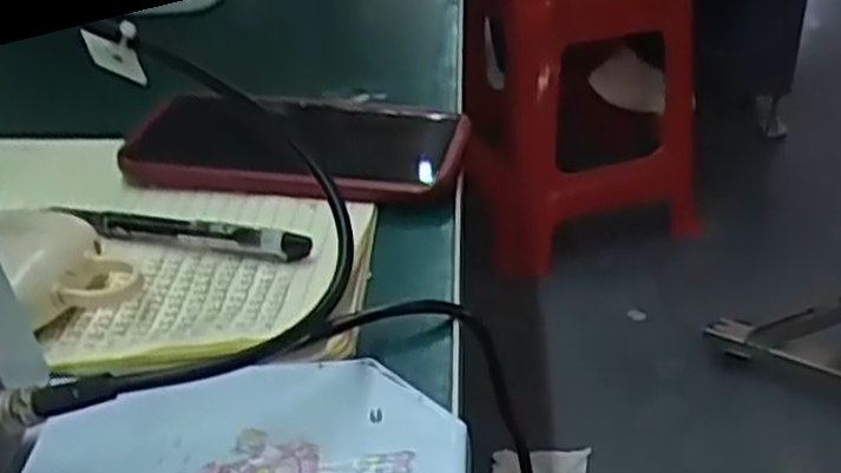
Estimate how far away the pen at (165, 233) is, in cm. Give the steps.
Opposite edges: (51, 210), (313, 246)
Actual span across the line of sight ≈ 11.6 cm
Apparent span = √((313 − 51)² + (246 − 210)²) = 264 px
Focal length ≈ 930 px
Distance from the camera = focal length × actual span / apparent span = 930 × 11.6 / 264 = 40.9 cm
